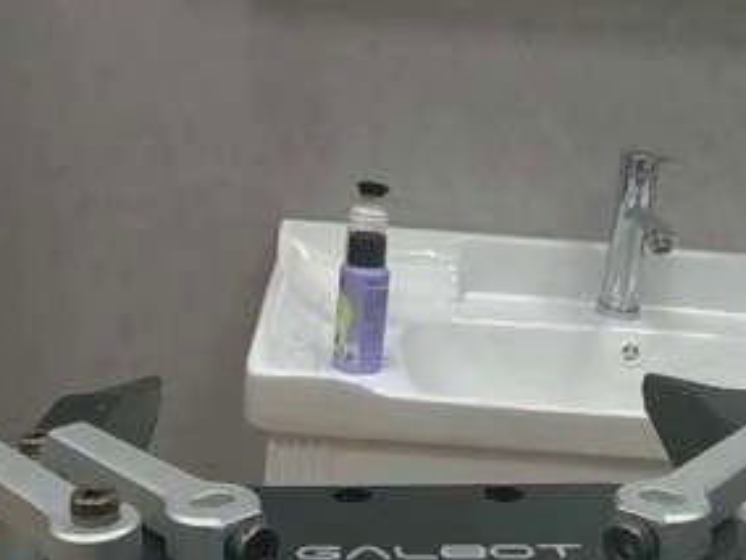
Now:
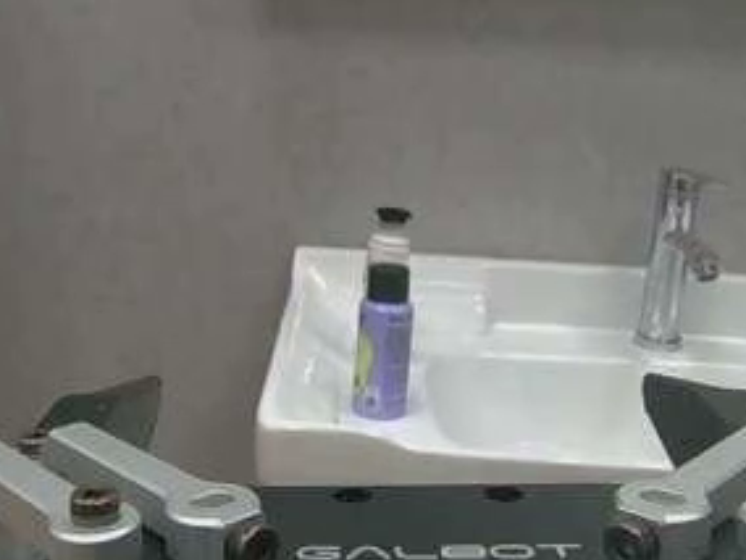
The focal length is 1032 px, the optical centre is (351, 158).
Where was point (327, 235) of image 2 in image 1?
[310, 209]
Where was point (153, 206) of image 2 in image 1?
[149, 180]
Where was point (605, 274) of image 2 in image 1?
[570, 248]
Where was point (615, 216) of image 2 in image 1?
[581, 195]
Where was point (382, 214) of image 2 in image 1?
[362, 187]
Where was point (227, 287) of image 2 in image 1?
[217, 257]
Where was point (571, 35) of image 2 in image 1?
[542, 24]
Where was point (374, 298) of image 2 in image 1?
[353, 263]
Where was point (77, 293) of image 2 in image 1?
[76, 261]
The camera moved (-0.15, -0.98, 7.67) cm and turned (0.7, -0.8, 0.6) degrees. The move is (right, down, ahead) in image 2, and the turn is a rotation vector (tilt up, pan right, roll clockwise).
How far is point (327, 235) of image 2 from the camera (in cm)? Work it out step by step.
Match in image 1: (310, 209)
Lens distortion: small
Without the rotation = (310, 209) rotated by (-0.7, 0.8, -0.6) degrees = (325, 222)
Shift in y = 222 - 235 = -13 px
Pixels from centre = 222 - 158 = 64 px
Depth = (focal length * move down - pixels from centre * move ahead) / shift = (1032 * (-0.98) - 64 * 7.67) / (-13) = (-1011.36 - 490.88) / (-13) = -1502.24 / (-13) = 115.6 cm
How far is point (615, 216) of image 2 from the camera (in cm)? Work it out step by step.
Match in image 1: (581, 195)
Lens distortion: small
Without the rotation = (581, 195) rotated by (-0.7, 0.8, -0.6) degrees = (597, 205)
Shift in x = 597 - 615 = -18 px
Pixels from centre = 597 - 351 = 246 px
Depth = (focal length * move right - pixels from centre * move ahead) / shift = (1032 * (-0.15) - 246 * 7.67) / (-18) = (-154.8 - 1886.82) / (-18) = -2041.62 / (-18) = 113.4 cm
